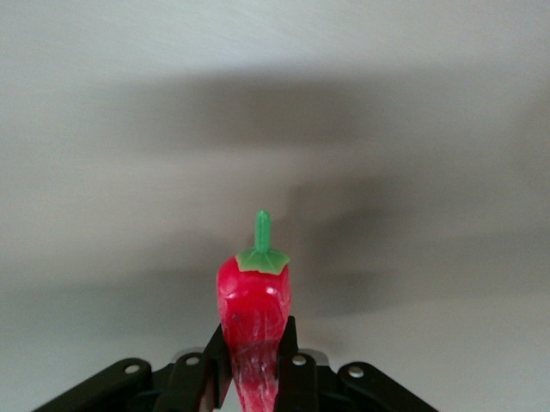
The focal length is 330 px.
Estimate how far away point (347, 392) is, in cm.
10.4
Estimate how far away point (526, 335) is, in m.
0.201
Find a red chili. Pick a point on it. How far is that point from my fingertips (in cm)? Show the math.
Where the fingertips would meet: pixel (256, 335), depth ~ 16.4 cm
Red chili: pixel (253, 279), depth ~ 12.4 cm
Ahead = object depth - fingertip depth = 12.4 - 16.4 = -4.0 cm
Right of the fingertips ~ 0.1 cm
Down from the fingertips ~ -3.6 cm
Distance = sqrt(ahead**2 + right**2 + down**2) = sqrt((-4.0)**2 + 0.1**2 + (-3.6)**2) = 5.4 cm
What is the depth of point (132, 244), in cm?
16.8
